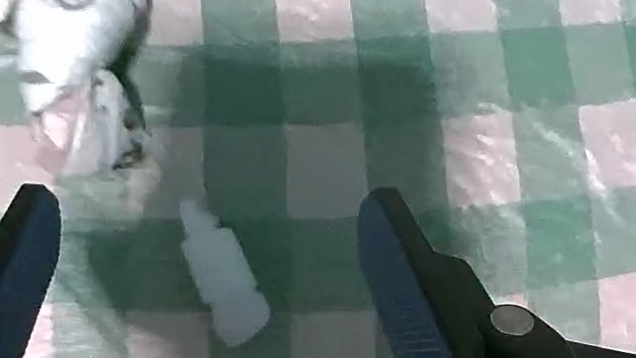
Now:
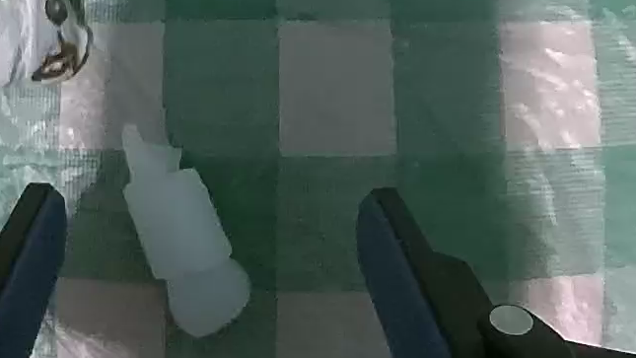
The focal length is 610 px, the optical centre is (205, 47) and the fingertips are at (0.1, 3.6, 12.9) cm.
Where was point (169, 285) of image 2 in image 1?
[213, 310]
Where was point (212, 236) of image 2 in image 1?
[243, 274]
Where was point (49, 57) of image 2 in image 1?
[124, 154]
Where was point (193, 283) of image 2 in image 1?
[230, 308]
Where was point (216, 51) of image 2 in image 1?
[241, 146]
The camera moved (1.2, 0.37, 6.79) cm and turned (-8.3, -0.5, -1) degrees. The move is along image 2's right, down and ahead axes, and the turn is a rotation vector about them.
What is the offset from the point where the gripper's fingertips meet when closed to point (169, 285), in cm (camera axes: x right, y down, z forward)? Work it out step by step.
Match in image 1: (213, 310)
Lens distortion: too large to triangulate
Estimated depth ≈ 13.9 cm
Right of the camera ≈ -0.9 cm
Down from the camera ≈ 5.7 cm
Offset = (right, down, depth) - fingertips = (-0.9, 5.7, 13.9) - (0.1, 3.6, 12.9) = (-1.0, 2.1, 1.0) cm
Would closing now pinch that exact spot? no
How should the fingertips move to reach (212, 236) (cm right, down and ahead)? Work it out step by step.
Match in image 1: (243, 274)
Lens distortion: too large to triangulate
Estimated depth ≈ 13.6 cm
Right of the camera ≈ 0.2 cm
Down from the camera ≈ 4.4 cm
Offset = (right, down, depth) - fingertips = (0.2, 4.4, 13.6) - (0.1, 3.6, 12.9) = (0.1, 0.8, 0.7) cm
Would closing now pinch that exact spot? yes
